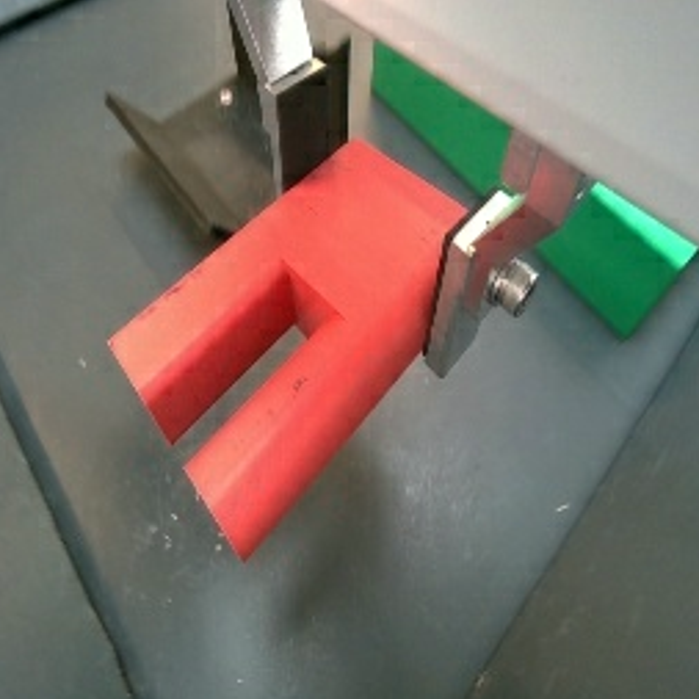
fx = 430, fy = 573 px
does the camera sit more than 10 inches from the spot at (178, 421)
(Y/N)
N
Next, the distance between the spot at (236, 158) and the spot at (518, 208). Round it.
Close to 9 inches.
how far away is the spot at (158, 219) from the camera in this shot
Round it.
The spot at (158, 219) sits about 11 inches away.
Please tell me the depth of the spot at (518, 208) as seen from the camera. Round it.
Close to 4 inches.
